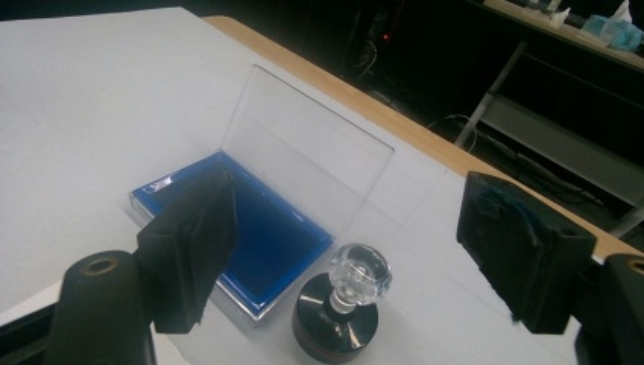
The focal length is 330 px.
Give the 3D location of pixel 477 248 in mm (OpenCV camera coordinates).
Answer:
(43, 18, 90)

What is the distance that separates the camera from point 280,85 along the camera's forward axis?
265 mm

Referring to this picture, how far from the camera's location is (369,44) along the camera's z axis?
1.872 meters

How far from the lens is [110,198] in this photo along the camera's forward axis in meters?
0.253

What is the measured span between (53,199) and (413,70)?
6.078 ft

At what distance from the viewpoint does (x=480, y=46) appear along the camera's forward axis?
1.493m

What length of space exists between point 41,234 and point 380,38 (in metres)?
1.954

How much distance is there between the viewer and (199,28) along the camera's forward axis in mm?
519

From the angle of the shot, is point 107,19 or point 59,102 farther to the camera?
point 107,19

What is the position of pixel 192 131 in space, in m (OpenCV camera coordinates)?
(-0.131, -0.051, 0.335)

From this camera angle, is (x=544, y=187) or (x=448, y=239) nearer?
(x=448, y=239)

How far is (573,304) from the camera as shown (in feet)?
0.223

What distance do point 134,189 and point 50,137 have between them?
9.6cm

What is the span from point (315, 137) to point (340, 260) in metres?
0.115

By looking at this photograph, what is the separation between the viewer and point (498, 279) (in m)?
0.081

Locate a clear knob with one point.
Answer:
(344, 303)

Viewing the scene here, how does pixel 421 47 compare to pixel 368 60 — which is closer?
pixel 421 47

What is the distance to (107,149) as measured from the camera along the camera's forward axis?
29.0 centimetres
